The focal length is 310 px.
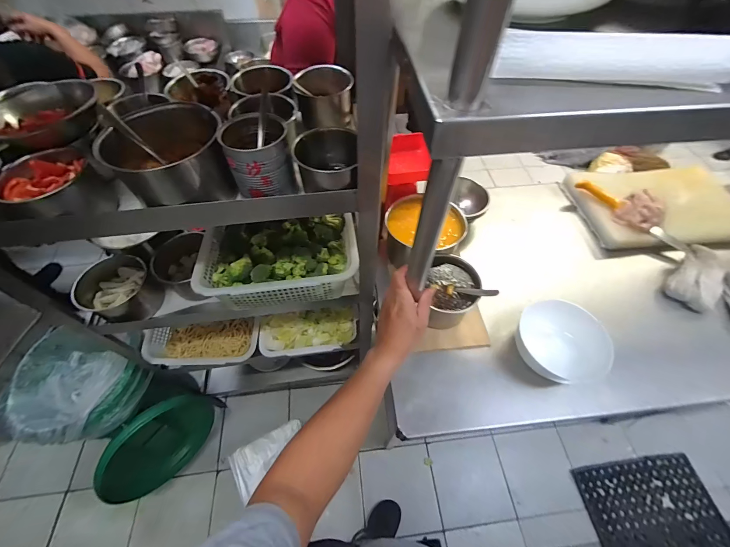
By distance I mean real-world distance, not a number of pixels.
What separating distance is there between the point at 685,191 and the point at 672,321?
470 millimetres

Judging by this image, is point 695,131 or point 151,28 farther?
point 151,28

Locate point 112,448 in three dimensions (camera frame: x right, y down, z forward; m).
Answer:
(-0.711, 0.494, 0.865)

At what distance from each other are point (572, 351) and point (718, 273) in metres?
0.458

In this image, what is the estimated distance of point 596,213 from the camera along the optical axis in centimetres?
88.7

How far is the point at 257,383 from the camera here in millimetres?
1264

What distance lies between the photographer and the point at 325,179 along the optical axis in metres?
0.490

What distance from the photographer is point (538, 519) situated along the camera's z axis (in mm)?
1134

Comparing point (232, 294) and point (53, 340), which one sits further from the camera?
point (53, 340)

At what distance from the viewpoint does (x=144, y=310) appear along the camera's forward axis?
0.727 metres

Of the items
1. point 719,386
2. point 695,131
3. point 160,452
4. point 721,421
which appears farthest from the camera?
point 721,421

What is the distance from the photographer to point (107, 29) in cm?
129.8

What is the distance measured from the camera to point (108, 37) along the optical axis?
51.76 inches

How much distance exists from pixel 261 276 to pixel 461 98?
0.542m

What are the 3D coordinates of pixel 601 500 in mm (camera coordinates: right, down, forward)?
(891, 857, 1165)

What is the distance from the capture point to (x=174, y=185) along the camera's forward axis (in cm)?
45.6

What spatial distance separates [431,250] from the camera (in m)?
0.401

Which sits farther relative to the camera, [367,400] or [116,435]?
[116,435]

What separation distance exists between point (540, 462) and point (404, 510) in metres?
0.583

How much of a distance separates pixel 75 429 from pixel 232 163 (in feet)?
2.932

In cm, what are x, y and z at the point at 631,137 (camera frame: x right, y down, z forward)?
(24.8, -12.6, 28.7)

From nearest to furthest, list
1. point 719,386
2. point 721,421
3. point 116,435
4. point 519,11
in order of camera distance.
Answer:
point 519,11 < point 719,386 < point 116,435 < point 721,421

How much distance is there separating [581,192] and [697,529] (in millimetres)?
1309
